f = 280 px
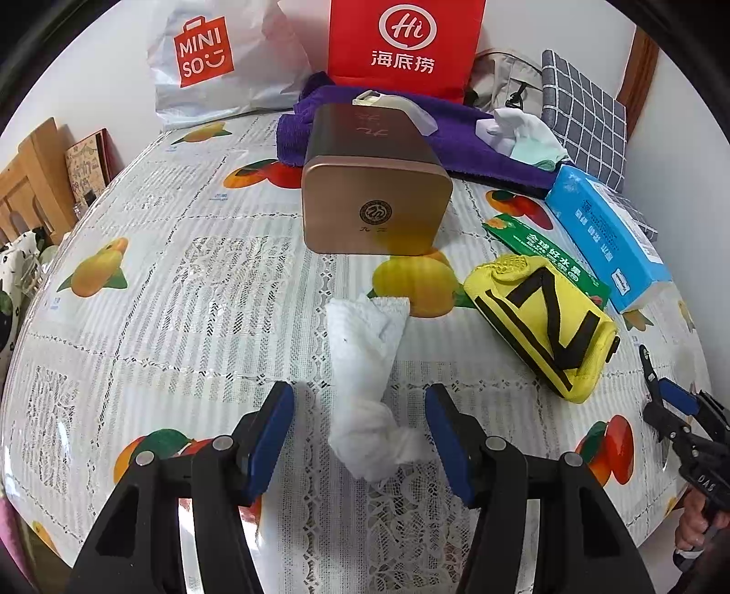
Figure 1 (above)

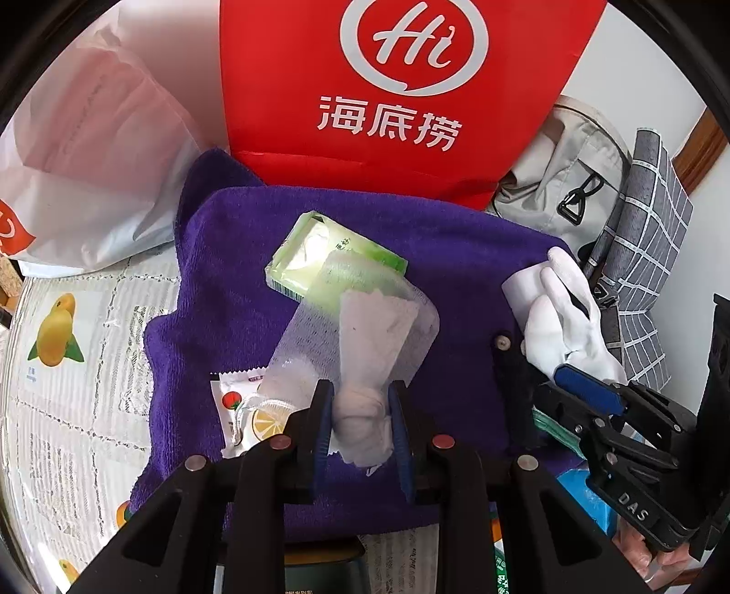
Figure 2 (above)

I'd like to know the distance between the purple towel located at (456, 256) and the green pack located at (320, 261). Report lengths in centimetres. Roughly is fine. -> 12 cm
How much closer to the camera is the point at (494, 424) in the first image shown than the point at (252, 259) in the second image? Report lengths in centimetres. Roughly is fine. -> 5 cm
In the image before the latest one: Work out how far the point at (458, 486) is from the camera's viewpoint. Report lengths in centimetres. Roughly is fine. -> 7 cm
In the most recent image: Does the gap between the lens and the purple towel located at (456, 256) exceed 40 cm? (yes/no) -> No
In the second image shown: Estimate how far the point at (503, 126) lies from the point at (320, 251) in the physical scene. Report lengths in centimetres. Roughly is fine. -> 16 cm
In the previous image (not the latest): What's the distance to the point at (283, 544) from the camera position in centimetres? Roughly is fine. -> 9 cm
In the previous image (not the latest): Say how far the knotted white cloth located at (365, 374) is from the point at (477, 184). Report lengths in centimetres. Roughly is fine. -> 23 cm
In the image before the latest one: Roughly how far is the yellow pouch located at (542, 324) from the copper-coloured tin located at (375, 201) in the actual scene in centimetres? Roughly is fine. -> 12 cm
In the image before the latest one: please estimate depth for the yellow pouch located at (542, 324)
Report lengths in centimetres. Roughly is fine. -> 14 cm
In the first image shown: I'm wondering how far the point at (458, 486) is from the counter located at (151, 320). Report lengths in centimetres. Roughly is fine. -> 17 cm
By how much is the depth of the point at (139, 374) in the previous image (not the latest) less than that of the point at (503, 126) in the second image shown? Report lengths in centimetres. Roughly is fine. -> 3 cm
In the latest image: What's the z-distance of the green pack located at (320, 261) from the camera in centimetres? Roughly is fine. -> 16 cm
